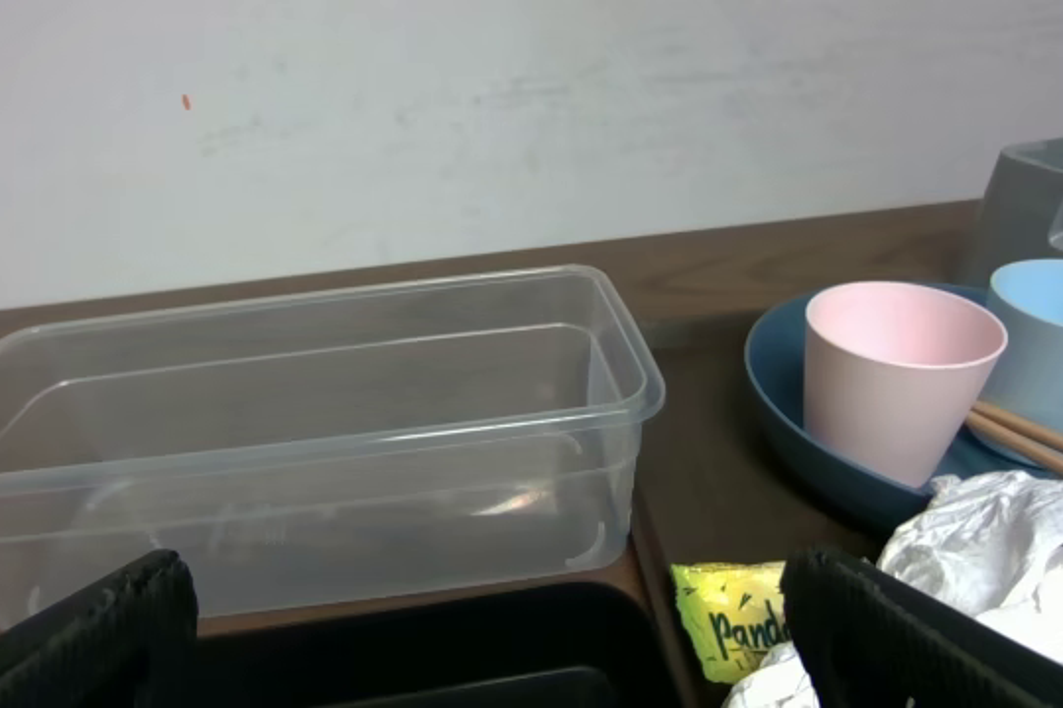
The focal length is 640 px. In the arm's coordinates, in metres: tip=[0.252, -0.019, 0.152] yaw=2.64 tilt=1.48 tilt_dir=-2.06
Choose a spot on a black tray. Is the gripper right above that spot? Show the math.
Black tray: pixel (441, 649)
Where the gripper would land: below the picture
Gap right in the picture ≈ -0.027 m
Gap up in the picture ≈ 0.088 m
Picture right, in the arm's axes = (cos(yaw), sin(yaw)) = (cos(2.64), sin(2.64)) = (-0.877, 0.481)
Picture up, in the arm's axes = (-sin(yaw), cos(yaw)) = (-0.481, -0.877)
Move = gap right × picture right + gap up × picture up = -0.027 × (-0.877, 0.481) + 0.088 × (-0.481, -0.877) = (-0.019, -0.090) m
New position = tip + move = (0.252, -0.019) + (-0.019, -0.090) = (0.233, -0.109) m
Distance to move = √((-0.019)² + (-0.090)²) = 0.092 m
Lined up (within 0.02 m)? 0.092 ≥ 0.02, so no
